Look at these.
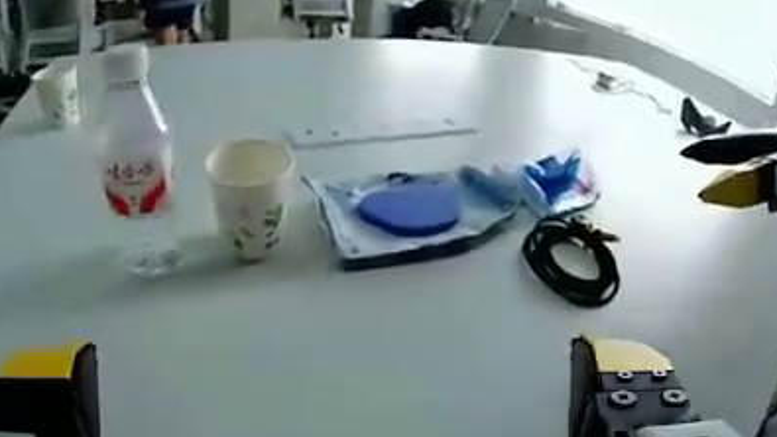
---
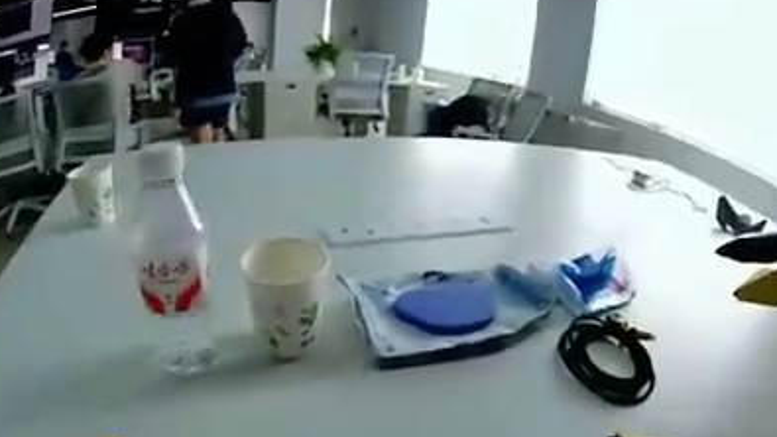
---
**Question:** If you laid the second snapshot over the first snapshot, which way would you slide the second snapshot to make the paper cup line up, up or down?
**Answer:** up

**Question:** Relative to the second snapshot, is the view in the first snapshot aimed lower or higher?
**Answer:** lower

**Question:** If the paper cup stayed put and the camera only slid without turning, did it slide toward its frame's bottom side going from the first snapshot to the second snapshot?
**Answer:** no

